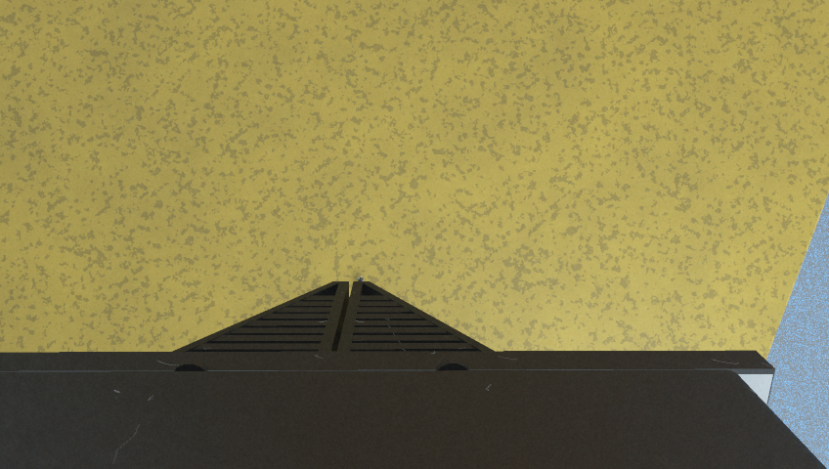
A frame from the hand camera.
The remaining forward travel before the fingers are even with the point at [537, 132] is 10.7 in.
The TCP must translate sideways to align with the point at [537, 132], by 3.7 in to the right.
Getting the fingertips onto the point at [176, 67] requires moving 4.9 in to the left, 1.0 in up and 11.2 in forward.
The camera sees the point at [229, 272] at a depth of 15.1 in.
